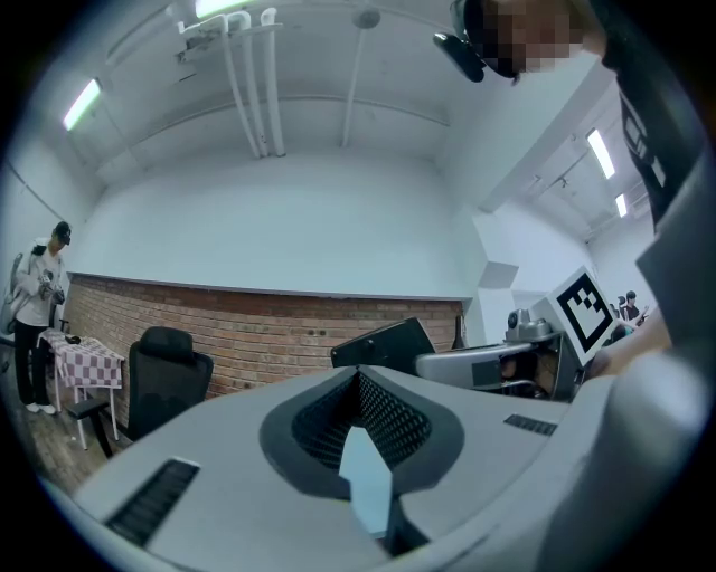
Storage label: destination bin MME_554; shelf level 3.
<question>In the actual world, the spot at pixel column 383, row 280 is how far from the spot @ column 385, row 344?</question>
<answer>Just about 84.9 centimeters.</answer>
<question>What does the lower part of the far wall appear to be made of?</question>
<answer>Reddish-brown brick</answer>
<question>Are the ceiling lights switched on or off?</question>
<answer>Switched on</answer>
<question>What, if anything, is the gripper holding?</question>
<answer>Nothing appears to be held</answer>
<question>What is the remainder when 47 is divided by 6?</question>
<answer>The remainder is 5.</answer>
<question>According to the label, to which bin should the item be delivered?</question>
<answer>MME_554</answer>
